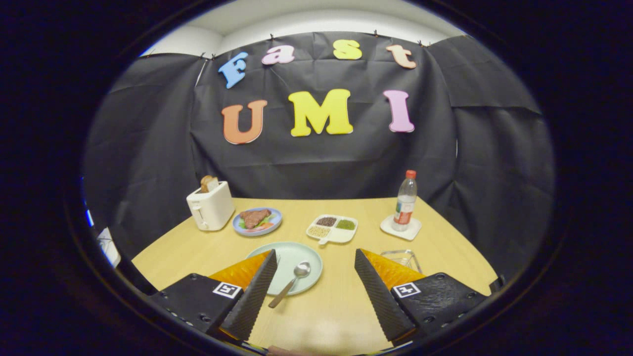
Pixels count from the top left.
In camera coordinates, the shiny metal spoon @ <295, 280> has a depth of 297 mm.
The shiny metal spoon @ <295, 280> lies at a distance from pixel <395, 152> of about 885 mm.
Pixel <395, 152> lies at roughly 862 mm from the camera.
